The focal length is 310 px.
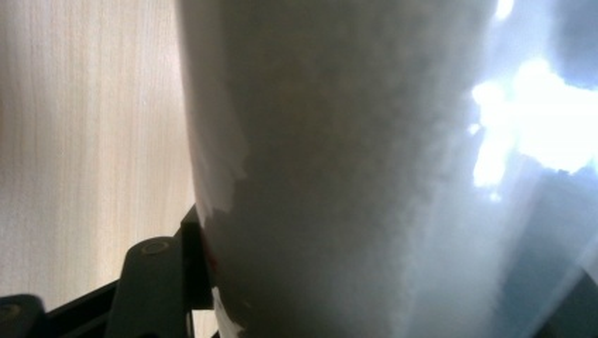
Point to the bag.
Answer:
(339, 162)

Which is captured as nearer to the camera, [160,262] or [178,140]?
[160,262]

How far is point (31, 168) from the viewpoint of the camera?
0.13 metres

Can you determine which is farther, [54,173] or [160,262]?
[54,173]

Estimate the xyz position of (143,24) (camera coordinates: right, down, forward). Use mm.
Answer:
(-84, -79, 165)

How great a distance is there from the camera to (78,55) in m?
0.14

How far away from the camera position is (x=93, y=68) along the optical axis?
0.480 ft

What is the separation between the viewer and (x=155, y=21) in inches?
6.80

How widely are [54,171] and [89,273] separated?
2.61 inches

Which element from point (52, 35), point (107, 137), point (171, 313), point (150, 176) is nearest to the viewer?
point (171, 313)

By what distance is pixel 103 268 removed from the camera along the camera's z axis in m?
0.18

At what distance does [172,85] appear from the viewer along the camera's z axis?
0.20m

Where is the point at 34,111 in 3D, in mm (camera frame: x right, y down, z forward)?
(-111, -25, 128)

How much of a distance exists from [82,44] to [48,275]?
114 millimetres

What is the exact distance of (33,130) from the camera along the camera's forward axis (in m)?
0.13

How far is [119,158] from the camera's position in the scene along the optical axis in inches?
6.80

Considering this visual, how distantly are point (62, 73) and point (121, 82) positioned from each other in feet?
0.10

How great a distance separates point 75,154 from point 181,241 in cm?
11.0
